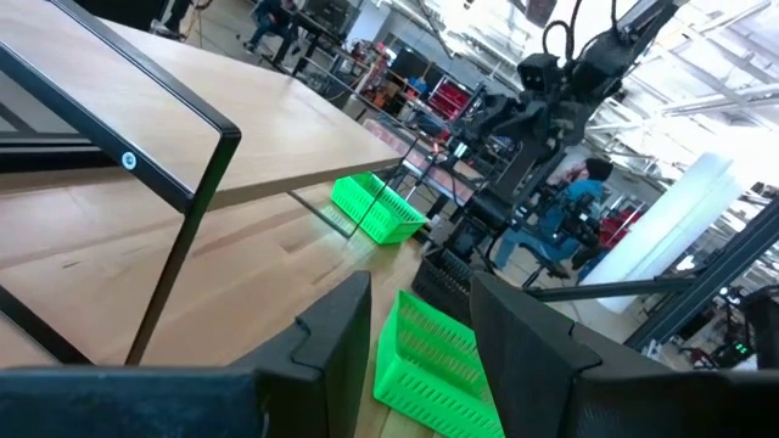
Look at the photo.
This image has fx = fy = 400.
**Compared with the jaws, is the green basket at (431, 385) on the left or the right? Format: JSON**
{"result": "right"}

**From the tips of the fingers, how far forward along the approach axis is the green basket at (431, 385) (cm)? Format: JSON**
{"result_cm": 16.8}

